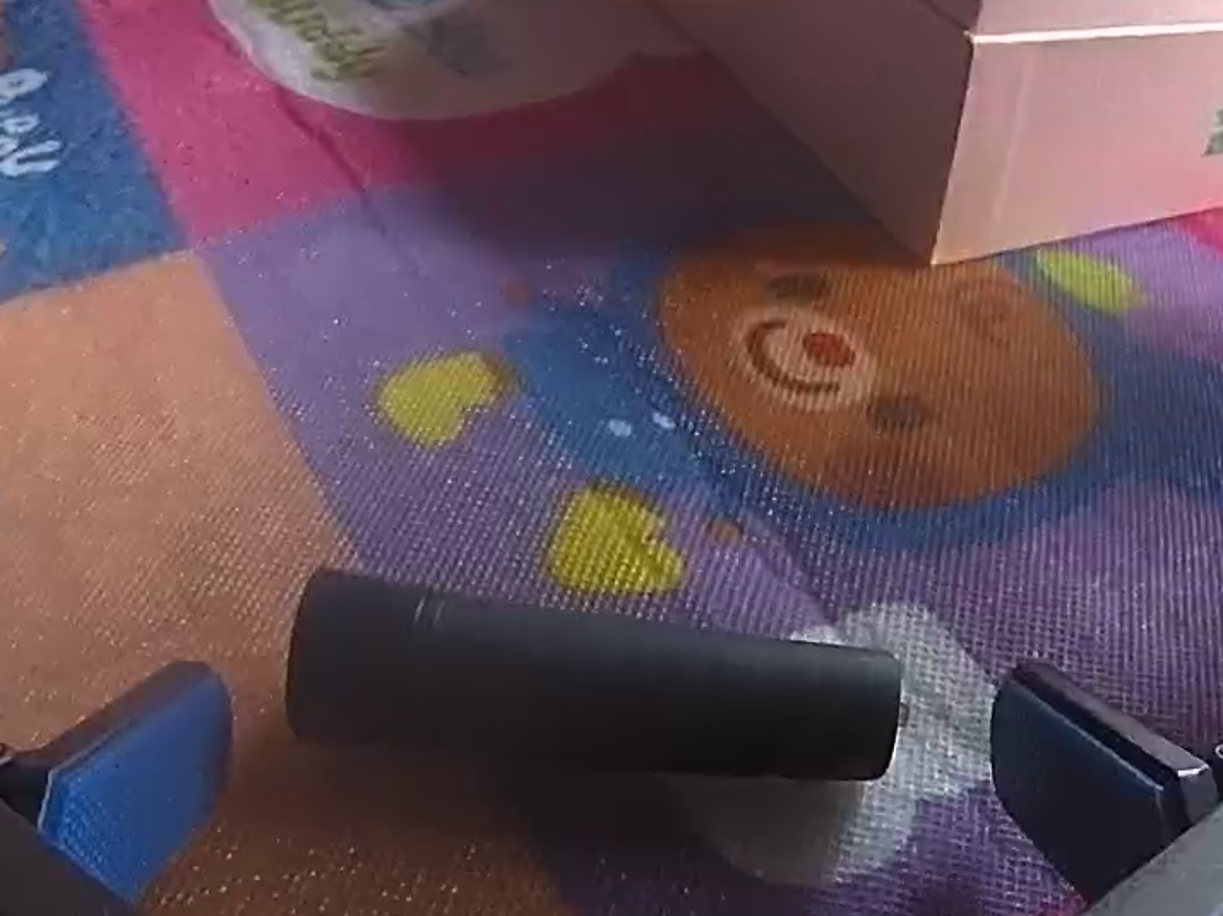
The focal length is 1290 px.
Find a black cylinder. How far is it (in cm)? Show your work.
Location: (387, 661)
Edge pixels: (290, 652), (899, 714)
Apparent size = sqrt((899 - 290)^2 + (714 - 652)^2) = 612 px
Actual size ≈ 7.5 cm
Depth = focal length * actual size / apparent size = 1290 * 7.5 / 612 = 15.8 cm
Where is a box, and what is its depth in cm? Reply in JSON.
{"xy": [996, 98], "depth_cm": 23.4}
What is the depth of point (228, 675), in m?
0.170
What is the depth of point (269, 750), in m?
0.160
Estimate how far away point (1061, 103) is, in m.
0.241
